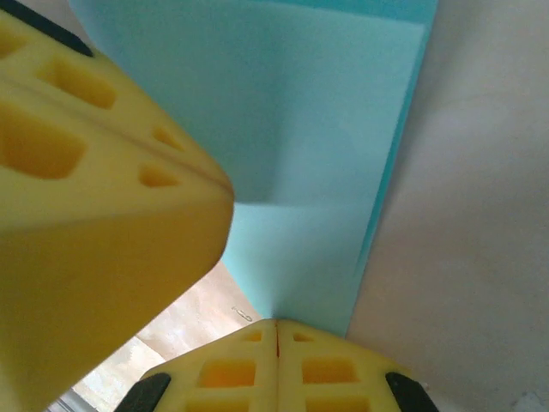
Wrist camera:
> Checking: how far is the spot at pixel column 333, row 348 from my camera right now?
A. 0.01 metres B. 0.07 metres C. 0.02 metres D. 0.03 metres
B
> how far is the spot at pixel column 371, row 278 from the spot at pixel column 133, row 39 in real life
A. 0.08 metres B. 0.04 metres
A
> depth from camera for the spot at pixel column 286, row 224
A. 0.08 metres B. 0.05 metres
A
